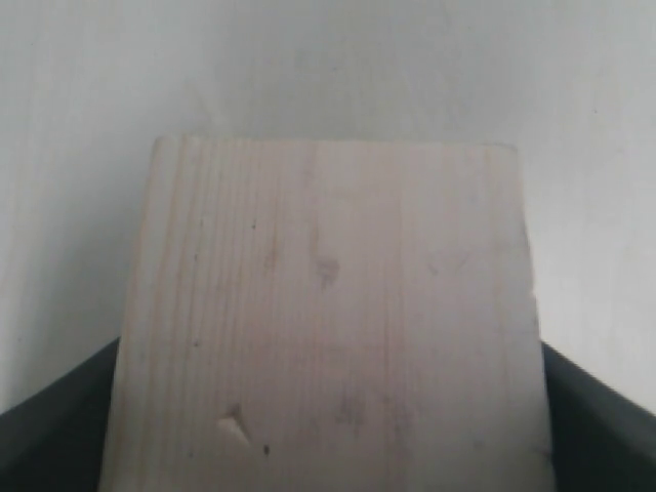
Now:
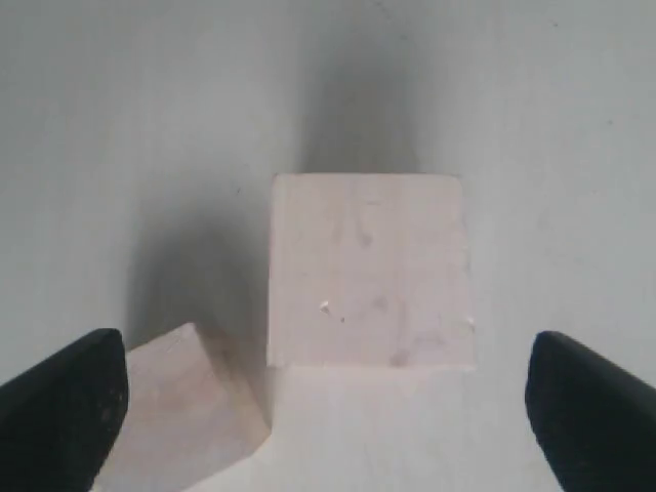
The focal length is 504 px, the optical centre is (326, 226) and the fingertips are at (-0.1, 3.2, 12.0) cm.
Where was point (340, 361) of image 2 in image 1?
out of view
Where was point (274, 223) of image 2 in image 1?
[145, 234]
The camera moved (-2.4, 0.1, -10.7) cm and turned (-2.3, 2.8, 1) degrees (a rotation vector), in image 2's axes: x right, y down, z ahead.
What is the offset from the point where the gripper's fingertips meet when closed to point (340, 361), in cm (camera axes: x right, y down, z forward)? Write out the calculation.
Match in image 1: out of view, so can't triangulate
Estimated depth ≈ 19.0 cm
Right of the camera = (x - centre x) * depth / focal length = (340 - 326) * 19.0 / 504 = 0.5 cm
Down from the camera = (y - centre y) * depth / focal length = (361 - 226) * 19.0 / 504 = 5.1 cm
From the fingertips = (right, down, depth) - fingertips = (0.5, 5.1, 19.0) - (-0.1, 3.2, 12.0) = (0.6, 1.9, 7.0) cm
If I closed now, would that point be between the fingertips? no
